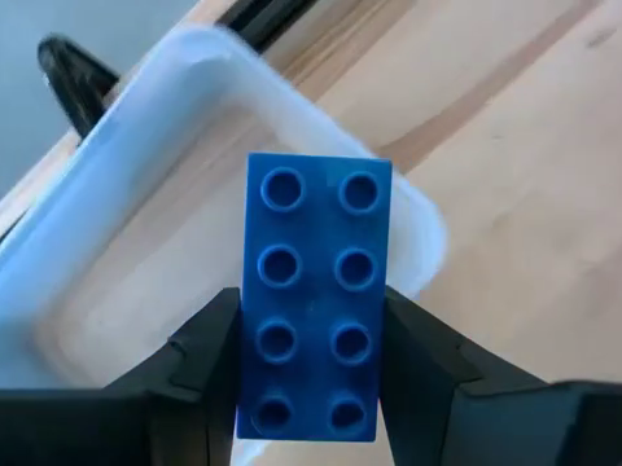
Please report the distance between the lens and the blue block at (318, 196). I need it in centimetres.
The blue block at (318, 196) sits about 9.1 centimetres away.
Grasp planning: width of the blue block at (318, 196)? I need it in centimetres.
Looks like 3.1 centimetres.
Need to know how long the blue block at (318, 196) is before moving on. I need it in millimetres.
close to 62 millimetres
